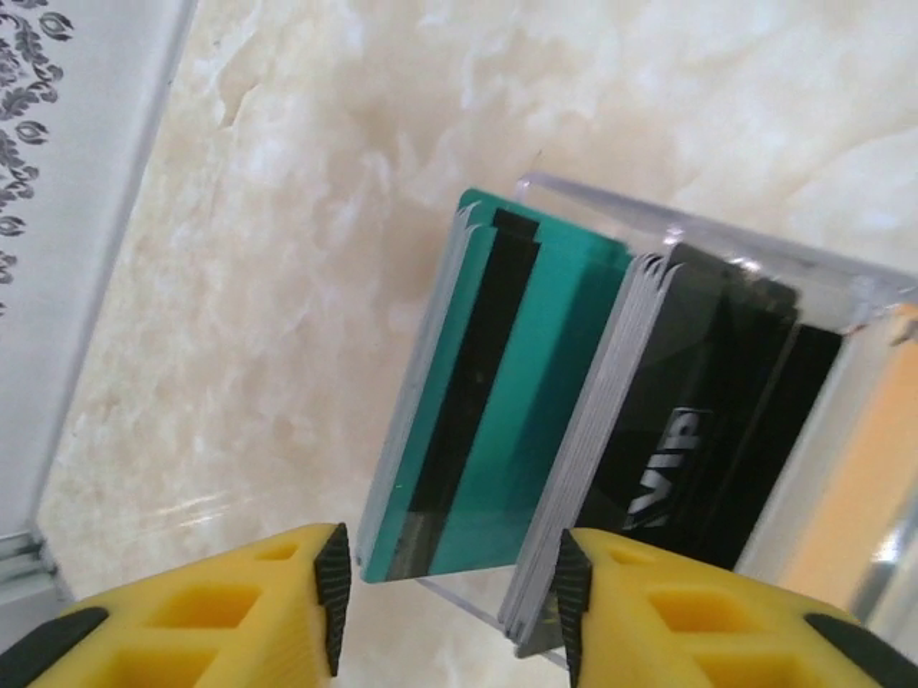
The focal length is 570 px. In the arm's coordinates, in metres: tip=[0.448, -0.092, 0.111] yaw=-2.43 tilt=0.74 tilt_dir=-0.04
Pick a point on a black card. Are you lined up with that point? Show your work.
Black card: pixel (704, 429)
Spot straight below the gripper: (531, 515)
Gap right in the picture ≈ 0.029 m
Gap up in the picture ≈ 0.017 m
Picture right, in the arm's axes = (cos(yaw), sin(yaw)) = (cos(-2.43), sin(-2.43)) = (-0.757, -0.653)
Picture up, in the arm's axes = (-sin(yaw), cos(yaw)) = (0.653, -0.757)
Move = gap right × picture right + gap up × picture up = 0.029 × (-0.757, -0.653) + 0.017 × (0.653, -0.757) = (-0.011, -0.032) m
Goal = tip + move = (0.448, -0.092) + (-0.011, -0.032) = (0.437, -0.124) m
Distance to move = √((-0.011)² + (-0.032)²) = 0.034 m
Lined up (within 0.02 m)? 0.034 ≥ 0.02, so no
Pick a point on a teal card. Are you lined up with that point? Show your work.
Teal card: pixel (494, 387)
Spot straight below the gripper: (531, 515)
Gap right in the picture ≈ -0.010 m
Gap up in the picture ≈ 0.026 m
Picture right, in the arm's axes = (cos(yaw), sin(yaw)) = (cos(-2.43), sin(-2.43)) = (-0.757, -0.653)
Picture up, in the arm's axes = (-sin(yaw), cos(yaw)) = (0.653, -0.757)
Move = gap right × picture right + gap up × picture up = -0.010 × (-0.757, -0.653) + 0.026 × (0.653, -0.757) = (0.025, -0.013) m
Goal = tip + move = (0.448, -0.092) + (0.025, -0.013) = (0.473, -0.105) m
Distance to move = √(0.025² + (-0.013)²) = 0.028 m
Lined up (within 0.02 m)? 0.028 ≥ 0.02, so no
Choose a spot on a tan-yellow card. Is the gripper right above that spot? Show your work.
Tan-yellow card: pixel (861, 475)
Spot straight below the gripper: (531, 515)
Gap right in the picture ≈ 0.057 m
Gap up in the picture ≈ 0.011 m
Picture right, in the arm's axes = (cos(yaw), sin(yaw)) = (cos(-2.43), sin(-2.43)) = (-0.757, -0.653)
Picture up, in the arm's axes = (-sin(yaw), cos(yaw)) = (0.653, -0.757)
Move = gap right × picture right + gap up × picture up = 0.057 × (-0.757, -0.653) + 0.011 × (0.653, -0.757) = (-0.036, -0.046) m
Goal = tip + move = (0.448, -0.092) + (-0.036, -0.046) = (0.412, -0.138) m
Distance to move = √((-0.036)² + (-0.046)²) = 0.058 m
Lined up (within 0.02 m)? 0.058 ≥ 0.02, so no
